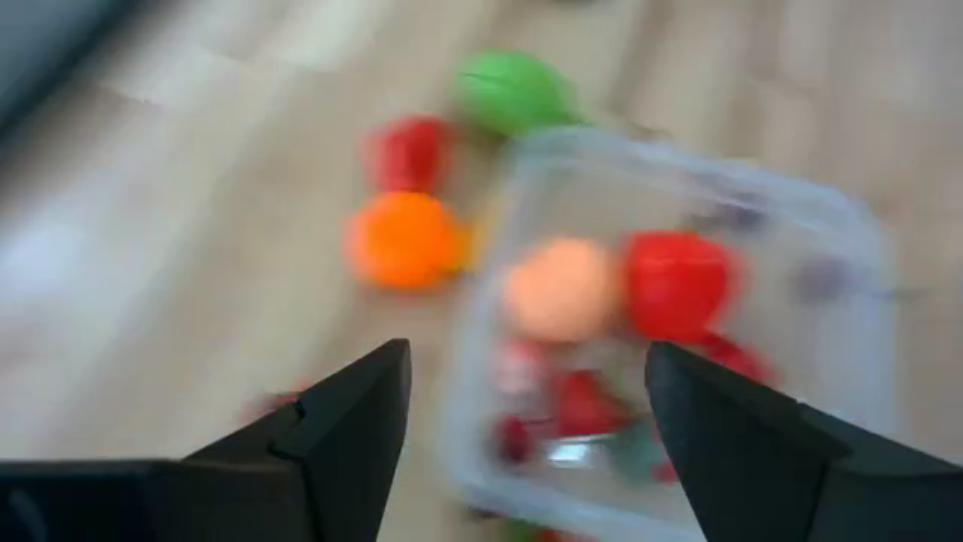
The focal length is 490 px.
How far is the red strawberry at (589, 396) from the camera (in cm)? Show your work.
Real span: about 3.1 cm
Endpoints: (587, 371), (594, 434)
Span in the image = sqrt((594 - 587)^2 + (434 - 371)^2) = 63 px
Distance = focal length * real span / span in the image = 490 * 3.1 / 63 = 24.1 cm
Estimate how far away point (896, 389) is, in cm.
26.2
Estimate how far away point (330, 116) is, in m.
0.319
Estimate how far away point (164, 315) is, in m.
0.264
